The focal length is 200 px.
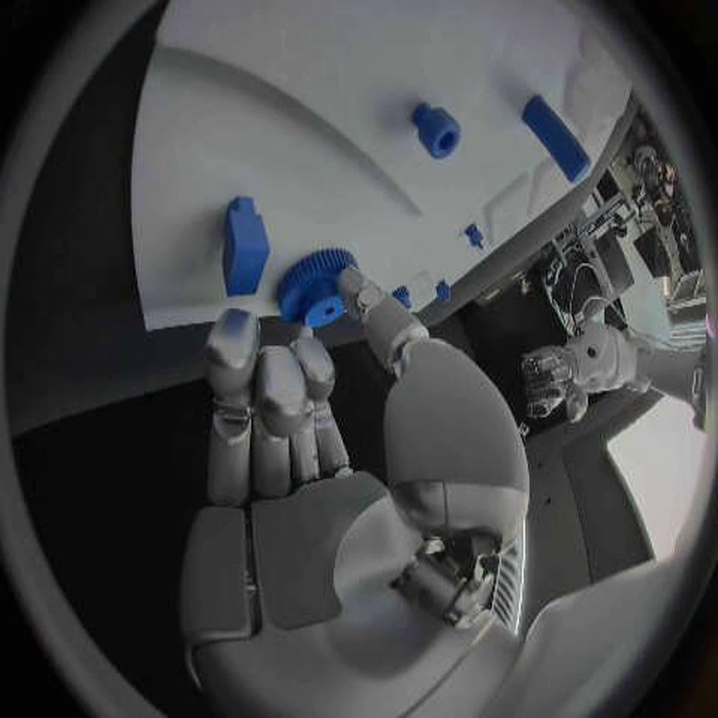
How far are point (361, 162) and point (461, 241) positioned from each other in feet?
0.552

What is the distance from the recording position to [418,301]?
1.031 feet

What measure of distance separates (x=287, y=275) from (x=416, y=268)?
14.3 cm

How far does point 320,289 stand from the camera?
0.382 ft

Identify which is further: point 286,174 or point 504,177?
point 504,177

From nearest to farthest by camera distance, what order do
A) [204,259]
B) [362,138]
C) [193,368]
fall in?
[362,138] → [204,259] → [193,368]

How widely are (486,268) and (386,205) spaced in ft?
1.268

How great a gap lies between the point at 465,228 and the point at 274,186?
0.182 m

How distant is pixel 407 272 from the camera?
0.658 feet

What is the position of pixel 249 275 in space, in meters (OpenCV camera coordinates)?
(-0.038, -0.024, 0.065)

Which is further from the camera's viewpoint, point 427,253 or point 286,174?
point 427,253

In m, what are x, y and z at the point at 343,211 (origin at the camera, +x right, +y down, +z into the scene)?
(-0.005, -0.062, 0.096)

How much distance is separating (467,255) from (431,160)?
0.660 ft

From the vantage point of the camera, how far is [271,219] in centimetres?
7.9

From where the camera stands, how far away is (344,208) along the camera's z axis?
0.311 ft

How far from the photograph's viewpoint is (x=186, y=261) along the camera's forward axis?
0.069m

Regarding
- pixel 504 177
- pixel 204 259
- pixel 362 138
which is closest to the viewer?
pixel 362 138

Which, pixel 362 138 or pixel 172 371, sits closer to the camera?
pixel 362 138

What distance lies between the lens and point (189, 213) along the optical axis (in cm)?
5.4

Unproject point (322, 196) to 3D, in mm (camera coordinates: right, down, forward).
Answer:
(-14, -60, 82)

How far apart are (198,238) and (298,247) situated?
0.053 m

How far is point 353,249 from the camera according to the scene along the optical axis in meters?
0.128

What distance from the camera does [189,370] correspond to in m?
0.153
